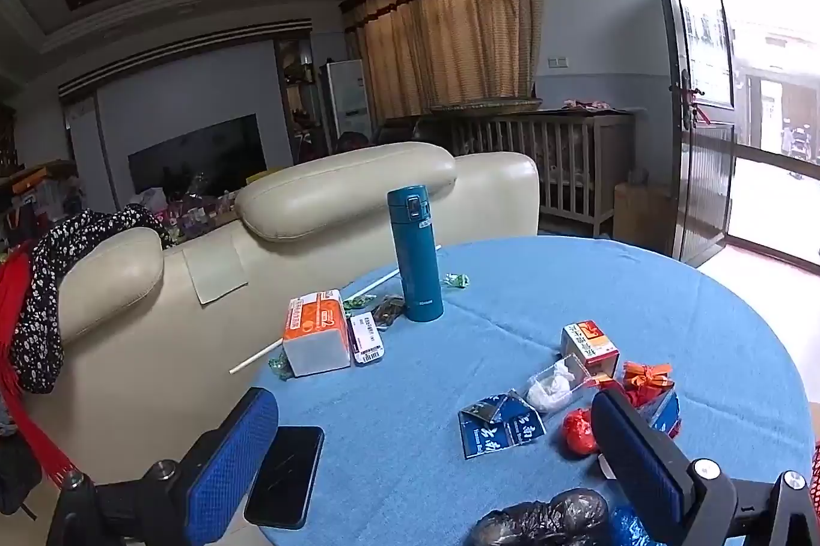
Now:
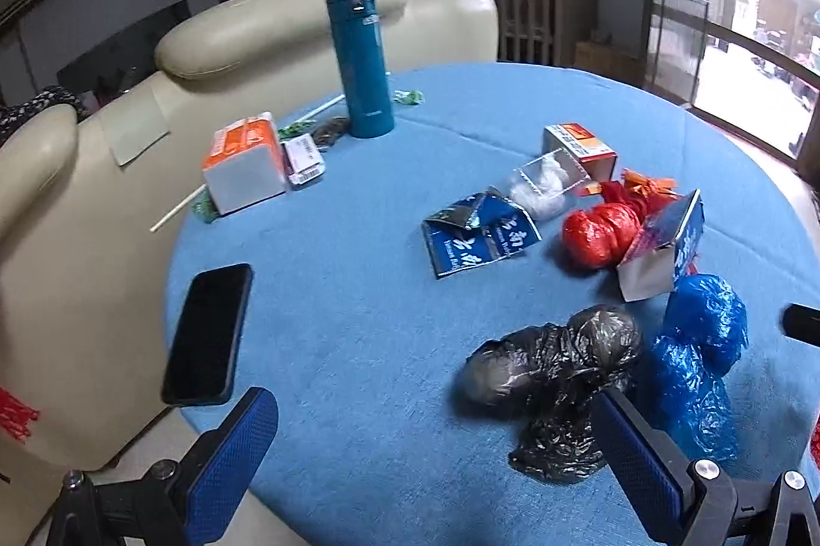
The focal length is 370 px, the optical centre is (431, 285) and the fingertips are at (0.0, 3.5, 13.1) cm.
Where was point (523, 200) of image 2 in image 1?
[536, 400]
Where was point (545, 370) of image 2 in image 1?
[526, 533]
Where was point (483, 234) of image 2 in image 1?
[503, 426]
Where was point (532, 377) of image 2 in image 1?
[516, 538]
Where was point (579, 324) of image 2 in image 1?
[556, 503]
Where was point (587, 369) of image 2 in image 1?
[556, 534]
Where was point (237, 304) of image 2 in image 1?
[311, 460]
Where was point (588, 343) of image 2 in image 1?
[560, 517]
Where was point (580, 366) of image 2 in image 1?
[552, 532]
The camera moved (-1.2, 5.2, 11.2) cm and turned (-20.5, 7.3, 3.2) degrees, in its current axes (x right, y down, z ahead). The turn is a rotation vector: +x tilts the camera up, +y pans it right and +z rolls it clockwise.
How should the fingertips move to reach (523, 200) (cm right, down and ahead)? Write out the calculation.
Match in image 1: (536, 400)
Lens distortion: too large to triangulate
Estimated depth ≈ 31.9 cm
Right of the camera ≈ 8.2 cm
Down from the camera ≈ -7.6 cm
From the fingertips = (right, down, depth) - fingertips = (8.2, -7.6, 31.9) - (0.0, 3.5, 13.1) = (8.2, -11.1, 18.8) cm
Between the fingers? no
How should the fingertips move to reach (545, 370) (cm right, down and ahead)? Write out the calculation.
Match in image 1: (526, 533)
Lens distortion: too large to triangulate
Estimated depth ≈ 19.0 cm
Right of the camera ≈ 6.2 cm
Down from the camera ≈ 4.6 cm
From the fingertips = (right, down, depth) - fingertips = (6.2, 4.6, 19.0) - (0.0, 3.5, 13.1) = (6.2, 1.1, 5.9) cm
Between the fingers? no
